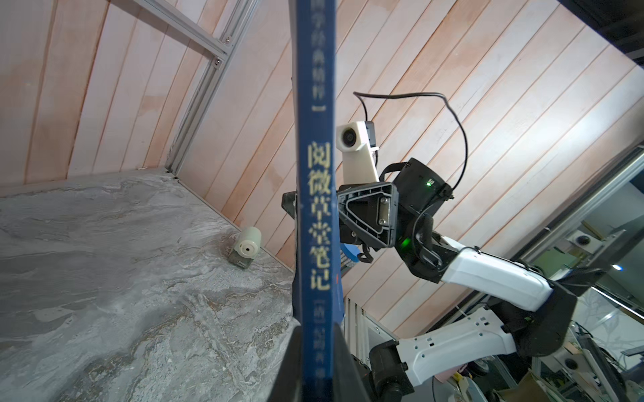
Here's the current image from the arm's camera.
How far is it from the small cream sharpener near (246, 247) over to the spot at (143, 187) (cm)? Roughly is fine. Leave out the unit. Answer: 31
What's the depth to the spot at (180, 27) (cm)? Roughly is fine. Leave out the unit. Answer: 46
depth of the spot at (143, 187) relative to the spot at (112, 90), how much more
Report lengths in cm. Roughly is fine. Leave out the unit. Answer: 12
Nearer to camera: the spot at (124, 174), or the spot at (391, 272)? Answer: spot at (124, 174)
Where along the depth axis is the small cream sharpener near (246, 247), counting from the camera (cm)? Roughly is fine. Leave out the unit. Answer: 54
